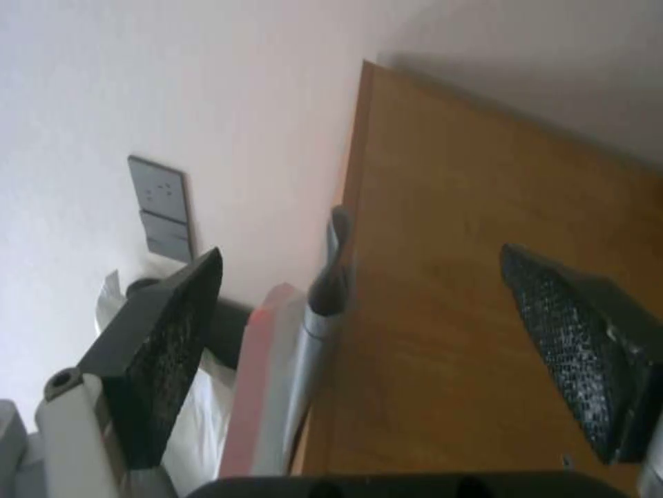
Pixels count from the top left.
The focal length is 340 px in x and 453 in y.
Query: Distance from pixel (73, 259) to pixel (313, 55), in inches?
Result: 24.6
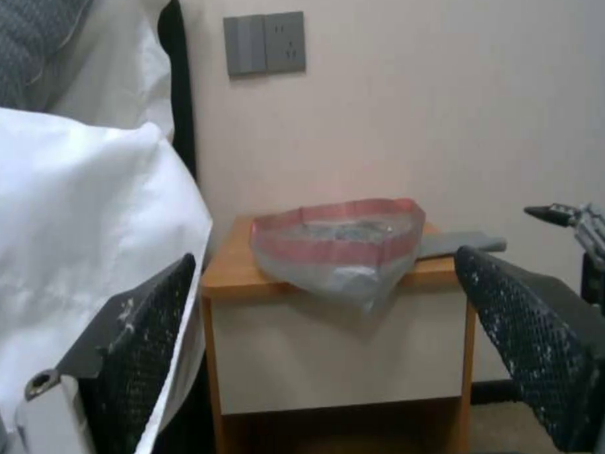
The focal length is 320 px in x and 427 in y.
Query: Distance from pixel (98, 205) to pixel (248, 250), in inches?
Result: 16.2
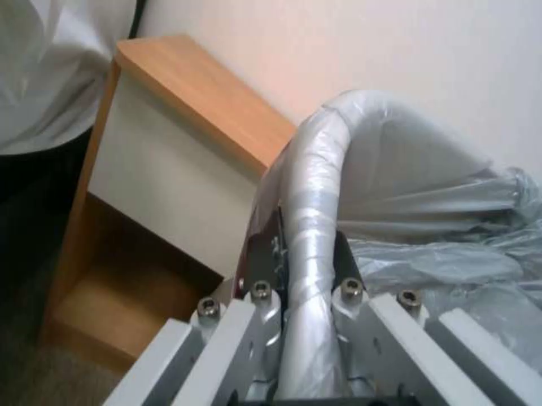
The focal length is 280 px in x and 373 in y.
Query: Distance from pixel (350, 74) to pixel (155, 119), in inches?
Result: 18.7
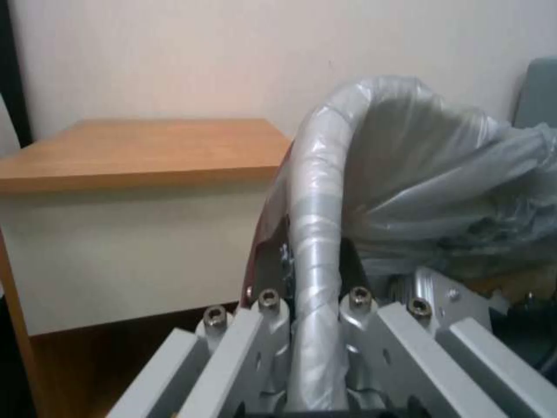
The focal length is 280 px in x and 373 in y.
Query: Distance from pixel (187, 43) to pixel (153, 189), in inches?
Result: 14.1
